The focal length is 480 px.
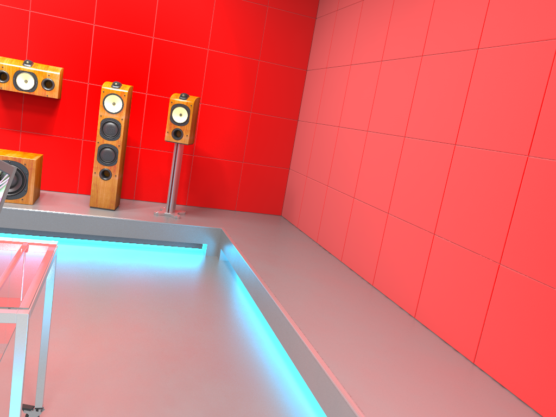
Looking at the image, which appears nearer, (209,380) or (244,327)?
(209,380)

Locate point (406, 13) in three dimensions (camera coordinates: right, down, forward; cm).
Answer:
(85, -128, 318)

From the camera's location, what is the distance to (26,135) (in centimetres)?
419

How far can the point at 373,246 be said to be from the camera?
325cm

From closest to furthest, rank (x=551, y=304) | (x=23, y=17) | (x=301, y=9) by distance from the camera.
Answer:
(x=551, y=304) < (x=23, y=17) < (x=301, y=9)

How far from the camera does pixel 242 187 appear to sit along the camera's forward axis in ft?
16.0

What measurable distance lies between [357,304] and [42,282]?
1.90 metres

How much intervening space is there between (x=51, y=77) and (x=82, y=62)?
0.36m

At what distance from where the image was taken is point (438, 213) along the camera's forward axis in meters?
2.65

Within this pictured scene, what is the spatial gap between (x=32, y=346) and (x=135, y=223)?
66.7 inches

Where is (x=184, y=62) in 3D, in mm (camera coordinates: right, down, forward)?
(-860, -1352, 4447)

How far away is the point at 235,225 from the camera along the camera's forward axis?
427 centimetres

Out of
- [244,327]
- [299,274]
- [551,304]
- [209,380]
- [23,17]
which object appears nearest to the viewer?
[551,304]

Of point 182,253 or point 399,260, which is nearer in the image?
point 399,260

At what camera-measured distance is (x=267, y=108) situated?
4.78 m

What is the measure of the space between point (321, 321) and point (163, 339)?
0.83 meters

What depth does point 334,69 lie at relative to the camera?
4.19 metres

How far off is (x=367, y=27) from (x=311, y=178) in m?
1.38

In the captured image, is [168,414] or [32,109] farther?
[32,109]

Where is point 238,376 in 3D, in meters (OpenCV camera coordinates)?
(-0.19, 0.80, 2.30)

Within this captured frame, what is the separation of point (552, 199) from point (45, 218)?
10.9 ft

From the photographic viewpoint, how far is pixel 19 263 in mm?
1388

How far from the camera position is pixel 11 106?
4.10 meters
